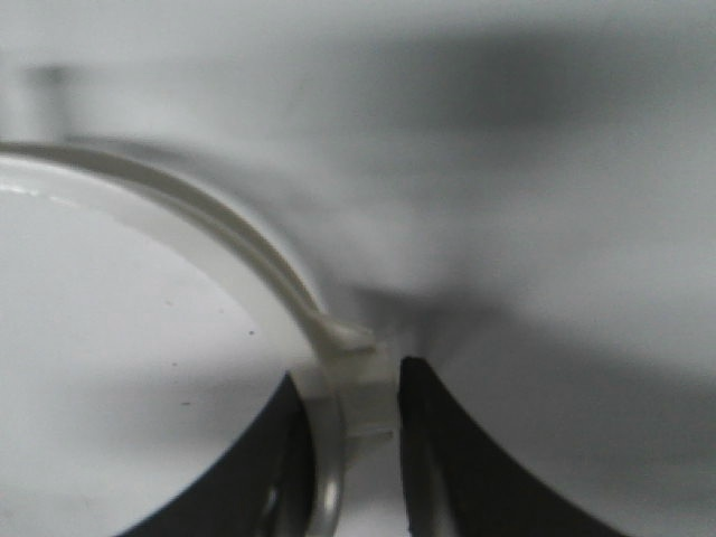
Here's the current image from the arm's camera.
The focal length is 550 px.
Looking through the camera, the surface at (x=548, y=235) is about 125 mm away.
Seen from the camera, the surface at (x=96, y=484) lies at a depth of 145 mm.
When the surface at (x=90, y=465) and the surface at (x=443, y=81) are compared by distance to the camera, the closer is the surface at (x=443, y=81).
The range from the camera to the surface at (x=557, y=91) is 119 mm.
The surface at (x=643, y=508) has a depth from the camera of 139 mm.
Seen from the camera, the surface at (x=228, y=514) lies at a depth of 65 mm.
